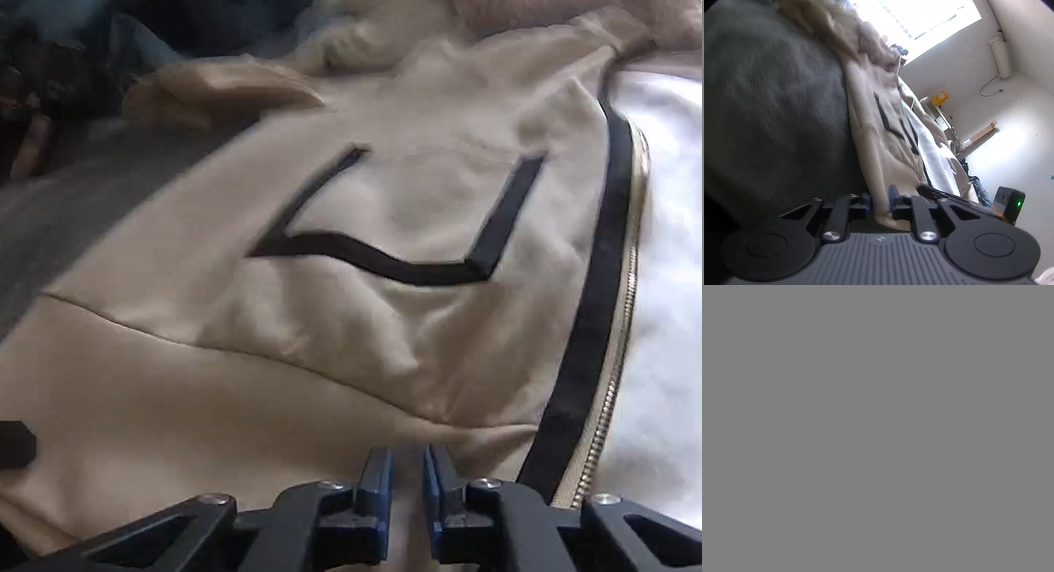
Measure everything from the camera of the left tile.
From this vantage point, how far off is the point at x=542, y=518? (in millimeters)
approximately 77 millimeters
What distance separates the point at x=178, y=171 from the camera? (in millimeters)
approximately 437 millimeters
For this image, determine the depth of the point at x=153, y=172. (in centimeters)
approximately 45.2 centimeters
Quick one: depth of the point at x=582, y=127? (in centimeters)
approximately 32.9 centimeters
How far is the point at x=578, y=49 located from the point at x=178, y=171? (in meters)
approximately 0.367 meters
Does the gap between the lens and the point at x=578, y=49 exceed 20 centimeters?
yes
